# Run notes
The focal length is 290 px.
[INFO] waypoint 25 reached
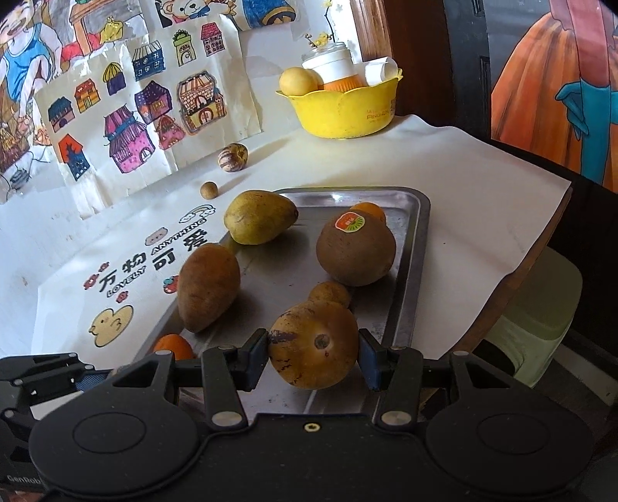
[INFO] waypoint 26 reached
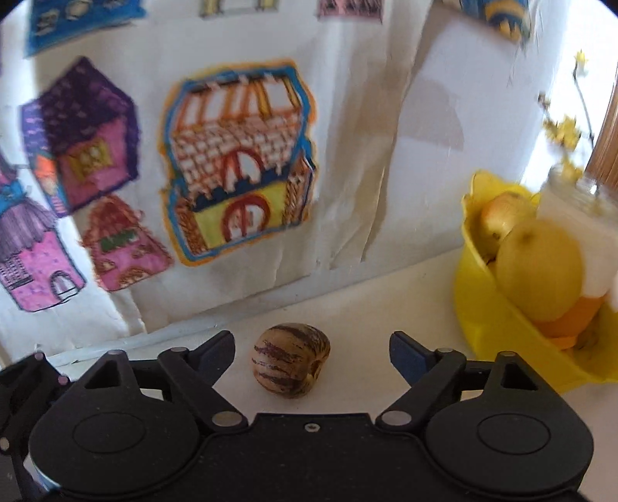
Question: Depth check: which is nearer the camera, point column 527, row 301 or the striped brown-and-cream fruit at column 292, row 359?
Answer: point column 527, row 301

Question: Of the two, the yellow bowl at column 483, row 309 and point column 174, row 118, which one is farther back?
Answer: the yellow bowl at column 483, row 309

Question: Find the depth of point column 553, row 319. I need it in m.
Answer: 0.113 meters

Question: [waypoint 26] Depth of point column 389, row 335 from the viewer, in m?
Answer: 0.220 meters

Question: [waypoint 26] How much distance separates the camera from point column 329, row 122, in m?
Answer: 0.135 meters

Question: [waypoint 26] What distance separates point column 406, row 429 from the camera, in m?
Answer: 0.053 meters

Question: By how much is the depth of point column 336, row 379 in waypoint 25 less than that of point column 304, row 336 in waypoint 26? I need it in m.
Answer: 0.046 meters

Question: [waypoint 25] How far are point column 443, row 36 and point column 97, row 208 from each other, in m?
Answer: 0.774 meters

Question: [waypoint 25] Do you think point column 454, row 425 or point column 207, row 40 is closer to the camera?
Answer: point column 454, row 425

